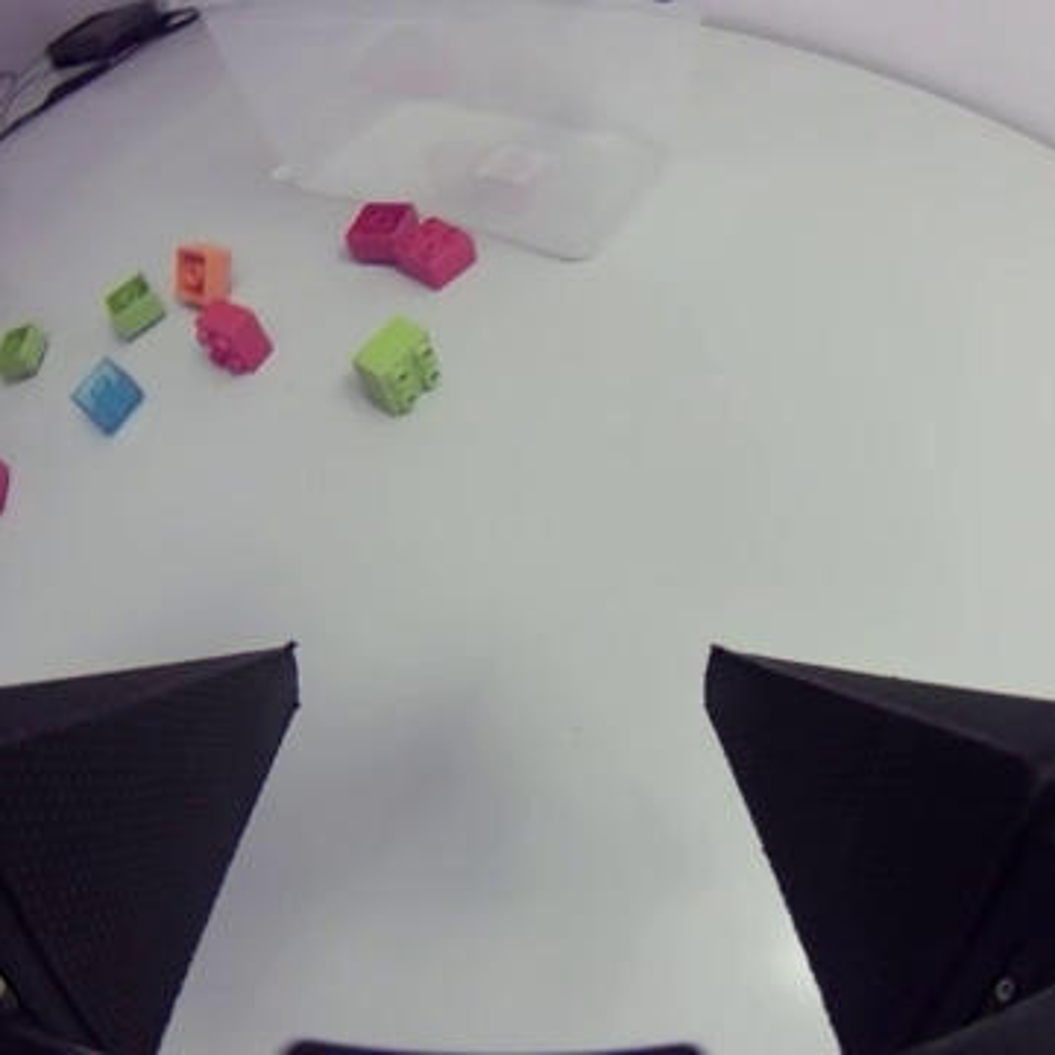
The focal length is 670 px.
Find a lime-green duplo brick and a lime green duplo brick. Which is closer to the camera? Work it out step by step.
Lime-green duplo brick: pixel (397, 361), depth ≈ 28.3 cm
Lime green duplo brick: pixel (24, 341), depth ≈ 35.3 cm
Comparison: 28.3 < 35.3
Closer to the camera: lime-green duplo brick
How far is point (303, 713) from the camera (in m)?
0.242
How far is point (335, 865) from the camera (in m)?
0.212
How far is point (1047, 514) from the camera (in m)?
0.241
